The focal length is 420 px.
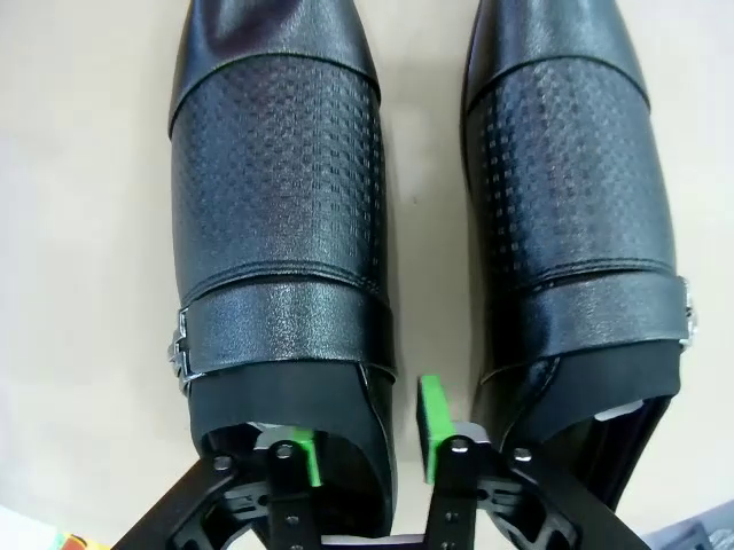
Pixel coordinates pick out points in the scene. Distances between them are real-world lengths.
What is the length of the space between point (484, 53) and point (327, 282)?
0.342ft

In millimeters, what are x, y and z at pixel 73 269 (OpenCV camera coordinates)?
(-166, -8, 195)

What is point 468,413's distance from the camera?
0.726 ft

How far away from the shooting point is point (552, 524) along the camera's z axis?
74 millimetres

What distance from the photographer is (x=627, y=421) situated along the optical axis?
141mm

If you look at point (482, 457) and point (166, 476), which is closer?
point (482, 457)

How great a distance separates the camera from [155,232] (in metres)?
0.188

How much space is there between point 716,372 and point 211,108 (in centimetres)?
34.1

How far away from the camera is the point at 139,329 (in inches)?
8.15

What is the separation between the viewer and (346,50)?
12.9cm

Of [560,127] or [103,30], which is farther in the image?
[103,30]

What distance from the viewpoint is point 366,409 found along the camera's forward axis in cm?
10.7

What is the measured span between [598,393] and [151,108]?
214 mm

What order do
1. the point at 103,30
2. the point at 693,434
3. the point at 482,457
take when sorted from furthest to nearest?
the point at 693,434 → the point at 103,30 → the point at 482,457

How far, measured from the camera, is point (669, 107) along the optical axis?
162 millimetres

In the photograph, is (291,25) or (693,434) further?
(693,434)

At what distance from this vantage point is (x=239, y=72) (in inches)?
4.81

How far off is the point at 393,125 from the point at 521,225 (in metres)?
0.076

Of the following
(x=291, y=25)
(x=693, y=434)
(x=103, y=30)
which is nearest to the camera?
(x=291, y=25)

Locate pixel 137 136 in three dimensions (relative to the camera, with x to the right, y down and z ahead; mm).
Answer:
(-111, -71, 171)

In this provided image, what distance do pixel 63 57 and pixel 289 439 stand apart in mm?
219

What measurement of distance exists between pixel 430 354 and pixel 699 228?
0.174m

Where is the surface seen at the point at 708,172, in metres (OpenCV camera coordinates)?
(0.193, -0.063, 0.173)
